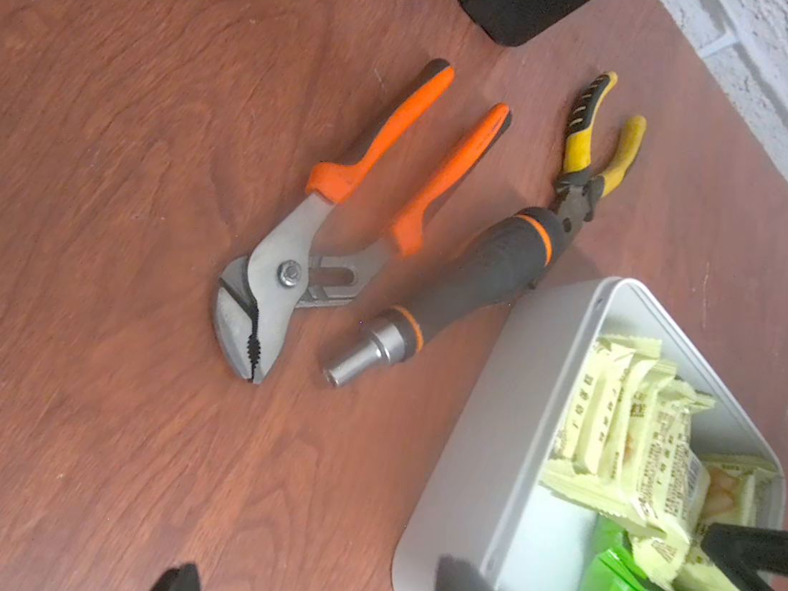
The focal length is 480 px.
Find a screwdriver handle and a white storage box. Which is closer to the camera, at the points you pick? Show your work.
Screwdriver handle: pixel (516, 248), depth ~ 24.2 cm
White storage box: pixel (487, 516), depth ~ 20.1 cm
Compare the depths: 20.1 < 24.2
Answer: white storage box
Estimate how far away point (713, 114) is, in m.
0.417
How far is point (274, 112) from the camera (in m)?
0.227
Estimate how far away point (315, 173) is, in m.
0.219
